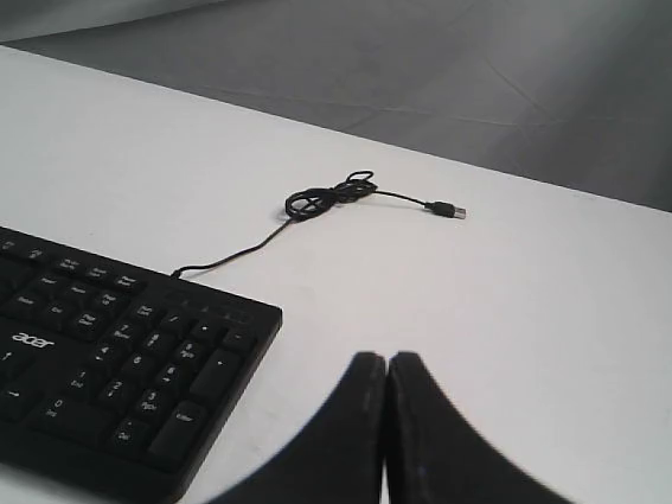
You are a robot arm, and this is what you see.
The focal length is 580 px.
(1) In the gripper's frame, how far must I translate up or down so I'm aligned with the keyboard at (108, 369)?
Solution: The TCP, moving up or down in the gripper's frame to center on the keyboard at (108, 369), needs to go 7.8 cm down.
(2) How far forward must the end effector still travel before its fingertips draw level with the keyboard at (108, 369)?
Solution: Along the tool axis, the keyboard at (108, 369) sits beyond the tool tip by 15.4 cm.
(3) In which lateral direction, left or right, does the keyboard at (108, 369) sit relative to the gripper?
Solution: With the gripper as reference, the keyboard at (108, 369) sits to the left.
